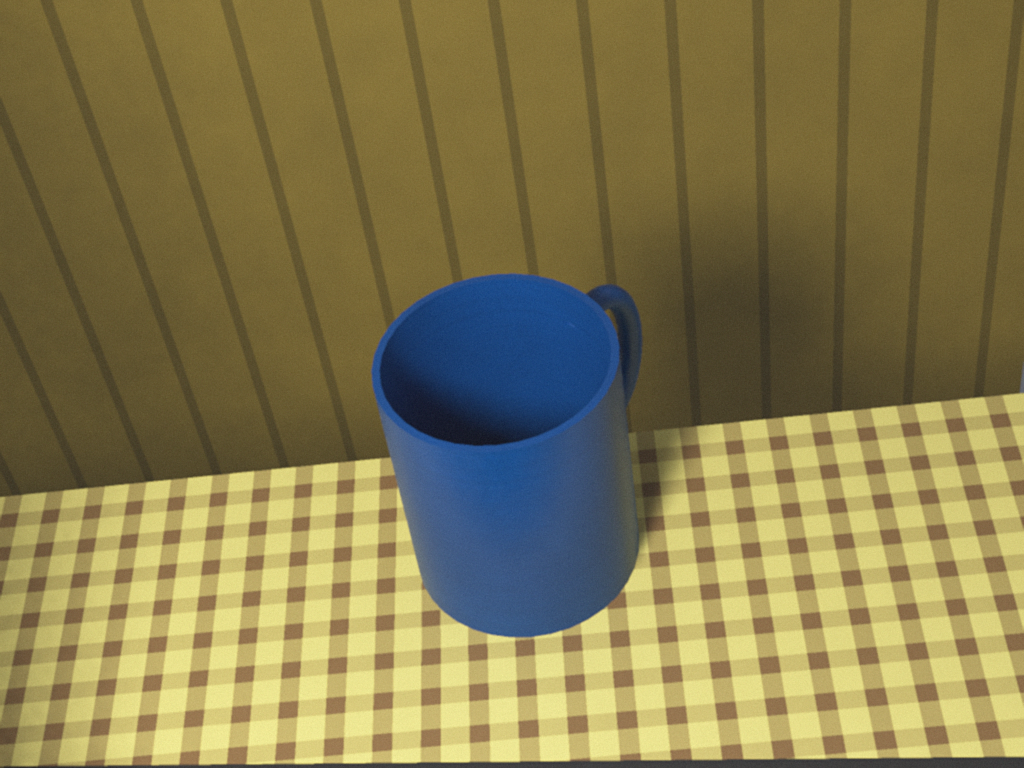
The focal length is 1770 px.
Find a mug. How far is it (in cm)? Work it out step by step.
Pixel: (532, 498)
Endpoints: (502, 636), (508, 274)
Apparent span = √((508 - 502)² + (636 - 274)²) = 362 px
True span ≈ 14.2 cm
Depth = focal length · true span / apparent span = 1770 · 14.2 / 362 = 69.4 cm
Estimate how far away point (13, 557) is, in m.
0.76
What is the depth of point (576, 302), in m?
0.67
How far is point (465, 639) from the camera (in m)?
0.70
